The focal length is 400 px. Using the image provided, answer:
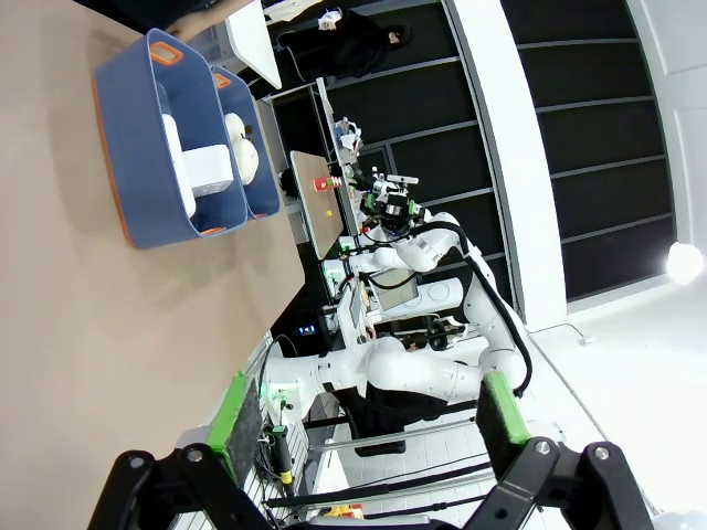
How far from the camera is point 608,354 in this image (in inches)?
128.62

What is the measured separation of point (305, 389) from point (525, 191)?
3.746 meters

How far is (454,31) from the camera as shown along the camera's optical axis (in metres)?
3.819

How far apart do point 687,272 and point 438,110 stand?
306.5cm

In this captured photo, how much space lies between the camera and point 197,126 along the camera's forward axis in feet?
1.875

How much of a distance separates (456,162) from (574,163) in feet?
4.451

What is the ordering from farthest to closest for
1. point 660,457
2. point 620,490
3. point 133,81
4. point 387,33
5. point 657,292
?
1. point 657,292
2. point 387,33
3. point 660,457
4. point 133,81
5. point 620,490

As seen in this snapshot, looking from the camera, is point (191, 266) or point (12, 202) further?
point (191, 266)

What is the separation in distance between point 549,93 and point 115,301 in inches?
176.20

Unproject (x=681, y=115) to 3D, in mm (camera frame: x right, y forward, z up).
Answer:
(3578, 3058, 1699)

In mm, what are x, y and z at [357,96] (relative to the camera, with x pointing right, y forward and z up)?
(47, 4264, 1983)

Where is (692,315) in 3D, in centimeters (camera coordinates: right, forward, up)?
(366.5, 319.4, -47.9)

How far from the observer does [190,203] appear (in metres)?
0.456

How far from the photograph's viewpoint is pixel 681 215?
360.9 cm

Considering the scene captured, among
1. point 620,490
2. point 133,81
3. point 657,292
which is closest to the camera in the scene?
point 620,490

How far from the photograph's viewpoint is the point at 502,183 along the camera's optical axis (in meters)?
4.082

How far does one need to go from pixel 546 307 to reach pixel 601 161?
71.17 inches

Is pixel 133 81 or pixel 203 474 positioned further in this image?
pixel 133 81

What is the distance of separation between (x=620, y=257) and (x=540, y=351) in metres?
1.785

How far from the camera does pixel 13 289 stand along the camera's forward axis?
250 mm

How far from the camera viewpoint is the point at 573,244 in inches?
160.73

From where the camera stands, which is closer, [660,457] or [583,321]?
[660,457]

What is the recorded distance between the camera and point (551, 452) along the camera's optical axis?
0.289ft
